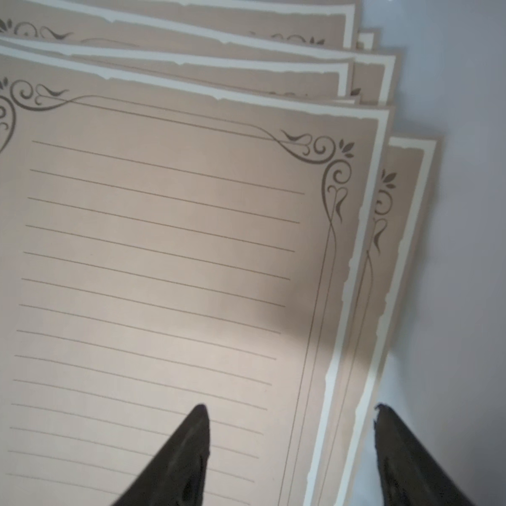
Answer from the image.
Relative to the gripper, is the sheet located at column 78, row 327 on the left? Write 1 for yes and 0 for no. 1
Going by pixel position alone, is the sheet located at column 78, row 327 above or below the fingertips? above
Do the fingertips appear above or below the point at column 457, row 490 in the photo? above
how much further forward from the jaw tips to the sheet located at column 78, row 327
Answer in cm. 4.4 centimeters
